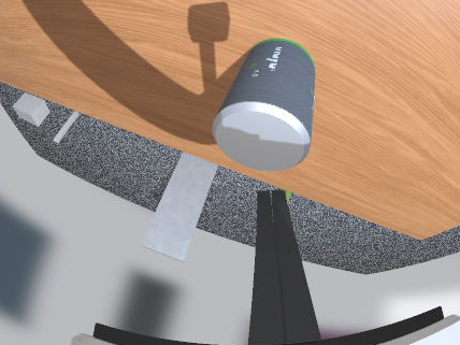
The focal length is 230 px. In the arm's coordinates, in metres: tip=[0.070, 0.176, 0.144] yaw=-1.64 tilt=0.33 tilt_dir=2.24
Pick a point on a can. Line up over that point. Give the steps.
Can: pixel (269, 108)
Spot straight below the gripper: (299, 41)
Error right in the picture ≈ -0.011 m
Error up in the picture ≈ 0.000 m
Picture right, in the arm's axes = (cos(yaw), sin(yaw)) = (cos(-1.64), sin(-1.64)) = (-0.069, -0.998)
Picture up, in the arm's axes = (-sin(yaw), cos(yaw)) = (0.998, -0.069)
Move = error right × picture right + error up × picture up = -0.011 × (-0.069, -0.998) + 0.000 × (0.998, -0.069) = (0.001, 0.011) m
Target = tip + move = (0.070, 0.176) + (0.001, 0.011) = (0.071, 0.187) m
Length of the move = √(0.001² + 0.011²) = 0.011 m
Already lined up (within 0.02 m)? 0.011 < 0.02, so yes
